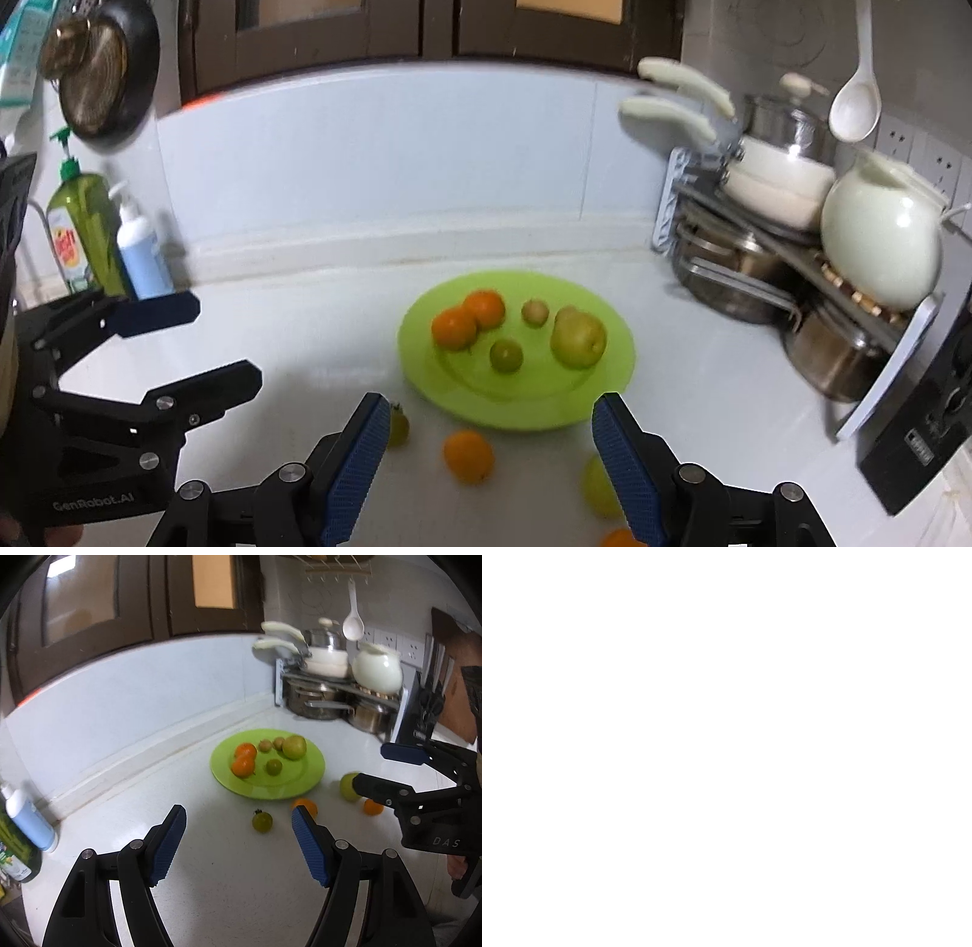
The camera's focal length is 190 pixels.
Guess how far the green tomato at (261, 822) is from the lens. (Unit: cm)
22.9
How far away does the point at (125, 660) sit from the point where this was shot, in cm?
25.6
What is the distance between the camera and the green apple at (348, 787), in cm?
25.1
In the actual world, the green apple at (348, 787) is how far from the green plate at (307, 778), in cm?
7.4
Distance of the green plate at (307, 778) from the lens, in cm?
30.0
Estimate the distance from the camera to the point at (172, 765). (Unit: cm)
37.6
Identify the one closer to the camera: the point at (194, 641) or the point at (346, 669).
point at (194, 641)
